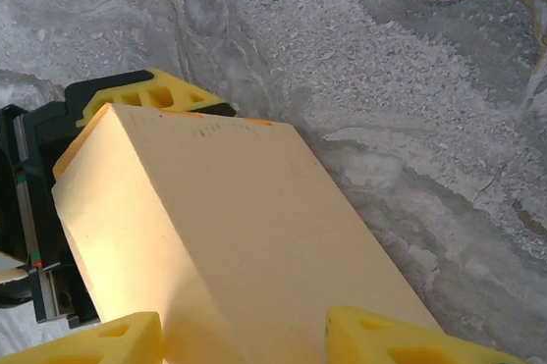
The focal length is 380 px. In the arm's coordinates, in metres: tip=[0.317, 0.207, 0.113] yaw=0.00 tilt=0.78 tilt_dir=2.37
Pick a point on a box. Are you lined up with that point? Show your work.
Box: at (218, 229)
Going straight down, the gripper lands at: (243, 326)
Offset right in the image ≈ -0.011 m
Offset up in the image ≈ 0.023 m
Image right, in the arm's axes = (cos(yaw), sin(yaw)) = (cos(0.00), sin(0.00)) = (1.000, 0.000)
Image up, in the arm's axes = (-sin(yaw), cos(yaw)) = (0.000, 1.000)
Move = offset right × image right + offset up × image up = -0.011 × (1.000, 0.000) + 0.023 × (0.000, 1.000) = (-0.011, 0.023) m
Target = tip + move = (0.317, 0.207) + (-0.011, 0.023) = (0.306, 0.230) m
Length of the move = √((-0.011)² + 0.023²) = 0.025 m
Lined up (within 0.02 m)? 0.025 ≥ 0.02, so no
